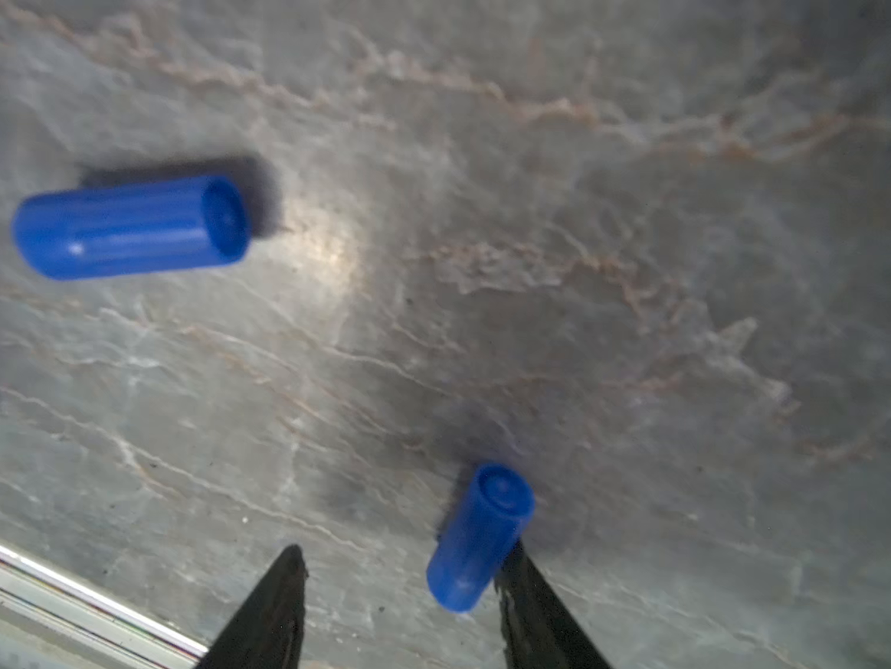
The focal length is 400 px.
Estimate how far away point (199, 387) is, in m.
0.090
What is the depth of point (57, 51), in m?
0.060
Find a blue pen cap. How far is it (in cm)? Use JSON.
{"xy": [498, 503], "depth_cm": 8.1}
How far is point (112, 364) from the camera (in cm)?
9.2
